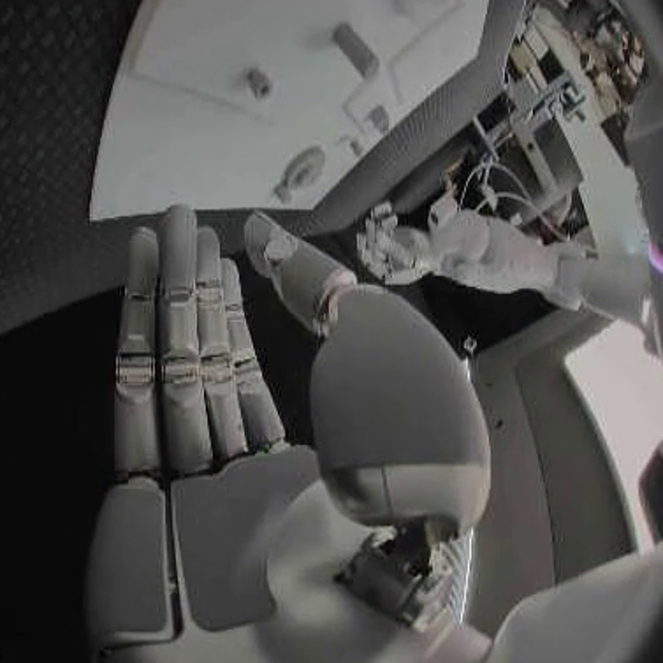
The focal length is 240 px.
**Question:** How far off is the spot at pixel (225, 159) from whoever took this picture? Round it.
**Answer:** 18 centimeters.

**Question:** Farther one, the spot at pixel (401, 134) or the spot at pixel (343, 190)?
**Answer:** The spot at pixel (343, 190).

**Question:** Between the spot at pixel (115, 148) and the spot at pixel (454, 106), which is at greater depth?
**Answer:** The spot at pixel (454, 106).

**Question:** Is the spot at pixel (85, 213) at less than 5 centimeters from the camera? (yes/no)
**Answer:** No.

